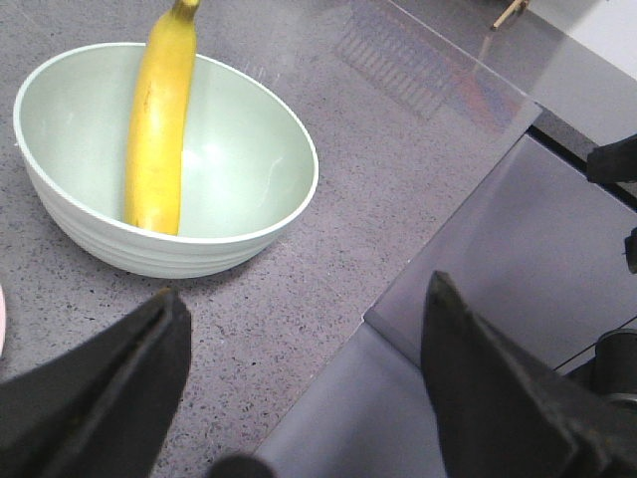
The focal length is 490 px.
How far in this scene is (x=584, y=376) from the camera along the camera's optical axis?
18.62 inches

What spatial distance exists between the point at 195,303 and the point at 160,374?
0.27 meters

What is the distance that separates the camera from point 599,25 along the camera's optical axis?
131.0 cm

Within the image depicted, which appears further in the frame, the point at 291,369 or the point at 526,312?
the point at 526,312

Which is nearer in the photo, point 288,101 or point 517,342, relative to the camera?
point 288,101

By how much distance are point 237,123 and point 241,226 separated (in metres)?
0.09

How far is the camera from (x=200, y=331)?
0.34m

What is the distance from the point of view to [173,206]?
0.35 metres

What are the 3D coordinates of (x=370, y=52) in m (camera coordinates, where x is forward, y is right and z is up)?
(0.769, 0.081, 0.259)

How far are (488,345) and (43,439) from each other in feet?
0.23

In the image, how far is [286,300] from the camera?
387 millimetres

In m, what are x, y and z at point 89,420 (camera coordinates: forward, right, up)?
(0.072, -0.034, -0.030)

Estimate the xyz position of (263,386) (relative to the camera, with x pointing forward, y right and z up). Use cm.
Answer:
(33.3, -3.8, -11.5)

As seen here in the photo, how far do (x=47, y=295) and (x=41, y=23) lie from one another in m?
0.33

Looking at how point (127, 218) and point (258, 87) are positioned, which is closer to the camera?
point (127, 218)

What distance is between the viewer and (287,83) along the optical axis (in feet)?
2.01

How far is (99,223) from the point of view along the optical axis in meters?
0.26

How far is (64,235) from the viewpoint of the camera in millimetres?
346

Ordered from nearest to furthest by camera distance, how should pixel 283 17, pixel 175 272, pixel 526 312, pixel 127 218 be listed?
pixel 175 272 → pixel 127 218 → pixel 283 17 → pixel 526 312

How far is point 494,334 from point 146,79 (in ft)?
1.06

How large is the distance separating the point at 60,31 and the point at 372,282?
408 millimetres

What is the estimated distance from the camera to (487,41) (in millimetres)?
1032

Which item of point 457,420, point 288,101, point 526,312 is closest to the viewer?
point 457,420
